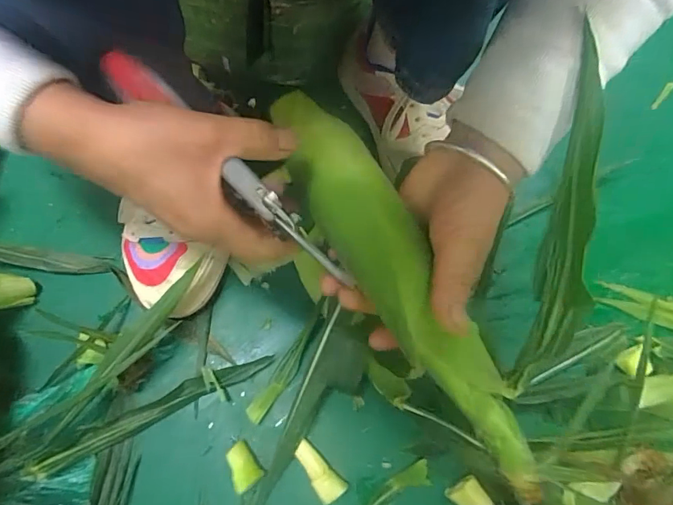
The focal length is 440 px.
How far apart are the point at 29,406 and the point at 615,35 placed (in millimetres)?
541

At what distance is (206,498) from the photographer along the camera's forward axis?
0.389 meters

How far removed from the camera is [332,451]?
0.413 meters

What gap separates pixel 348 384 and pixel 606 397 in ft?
0.755

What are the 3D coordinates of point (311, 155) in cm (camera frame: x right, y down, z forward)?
(-1.7, -6.3, 28.6)

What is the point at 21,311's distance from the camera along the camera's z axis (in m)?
0.438

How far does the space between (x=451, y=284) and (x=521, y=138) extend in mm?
100

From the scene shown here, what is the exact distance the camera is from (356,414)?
1.386 feet

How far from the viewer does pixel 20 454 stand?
1.254ft

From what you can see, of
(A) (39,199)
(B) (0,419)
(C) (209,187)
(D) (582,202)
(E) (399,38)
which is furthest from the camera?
(A) (39,199)

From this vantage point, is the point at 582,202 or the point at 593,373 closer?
the point at 582,202

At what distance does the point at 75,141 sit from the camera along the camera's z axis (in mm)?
214

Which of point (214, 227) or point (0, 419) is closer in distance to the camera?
point (214, 227)

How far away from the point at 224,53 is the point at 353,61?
147 millimetres

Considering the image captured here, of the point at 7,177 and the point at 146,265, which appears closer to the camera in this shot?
the point at 146,265

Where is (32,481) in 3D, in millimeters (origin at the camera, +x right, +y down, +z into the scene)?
(-266, 201, 371)

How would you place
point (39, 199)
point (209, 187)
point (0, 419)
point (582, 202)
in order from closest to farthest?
point (209, 187)
point (582, 202)
point (0, 419)
point (39, 199)

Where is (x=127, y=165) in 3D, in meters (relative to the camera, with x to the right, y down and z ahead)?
(-0.107, -0.045, 0.220)

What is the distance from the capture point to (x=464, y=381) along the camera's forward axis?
0.243 m

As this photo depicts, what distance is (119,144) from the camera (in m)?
0.218

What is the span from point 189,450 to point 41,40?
346mm

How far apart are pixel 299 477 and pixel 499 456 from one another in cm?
22.7

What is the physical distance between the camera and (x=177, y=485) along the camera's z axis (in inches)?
15.49
